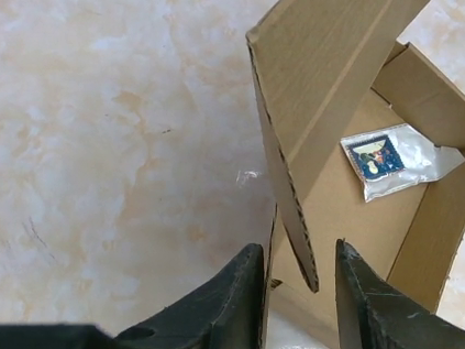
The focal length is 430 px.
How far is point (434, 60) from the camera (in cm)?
36.6
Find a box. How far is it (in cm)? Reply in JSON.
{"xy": [336, 10], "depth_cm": 10.6}
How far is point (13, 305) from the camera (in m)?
0.270
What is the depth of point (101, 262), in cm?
28.5
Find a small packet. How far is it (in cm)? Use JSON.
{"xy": [392, 160], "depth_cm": 30.8}
